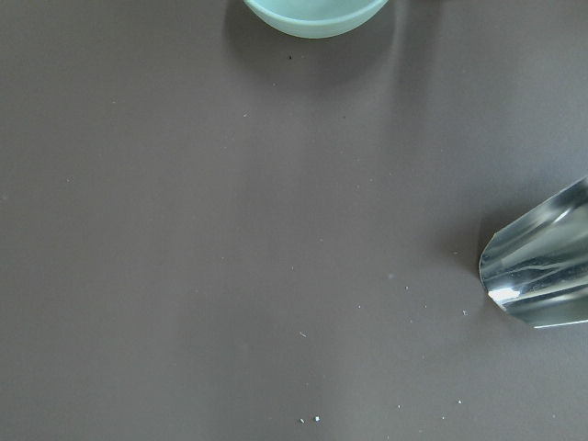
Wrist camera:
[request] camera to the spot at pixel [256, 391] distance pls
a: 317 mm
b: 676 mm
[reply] a
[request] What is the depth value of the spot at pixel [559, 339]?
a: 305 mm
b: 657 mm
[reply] a
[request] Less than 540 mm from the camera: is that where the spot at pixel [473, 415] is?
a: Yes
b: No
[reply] a
